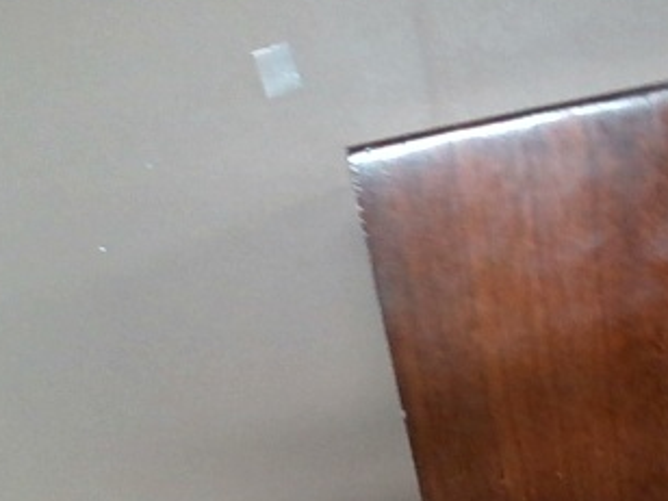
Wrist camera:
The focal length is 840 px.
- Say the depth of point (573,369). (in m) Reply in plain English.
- Point (573,369) is at a depth of 0.340m.
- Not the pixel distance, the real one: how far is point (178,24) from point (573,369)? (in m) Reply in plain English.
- Point (573,369) lies at a distance from point (178,24) of about 0.358m.
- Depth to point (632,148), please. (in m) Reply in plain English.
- The camera is separated from point (632,148) by 0.333m.
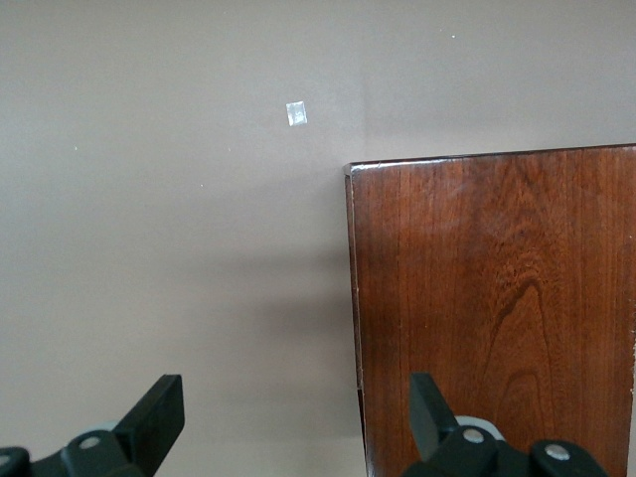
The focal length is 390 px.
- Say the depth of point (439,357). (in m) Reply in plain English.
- Point (439,357) is at a depth of 0.358m.
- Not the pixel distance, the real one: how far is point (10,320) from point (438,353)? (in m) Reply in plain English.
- Point (438,353) lies at a distance from point (10,320) of about 0.627m.
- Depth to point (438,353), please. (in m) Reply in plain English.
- The camera is separated from point (438,353) by 0.357m.
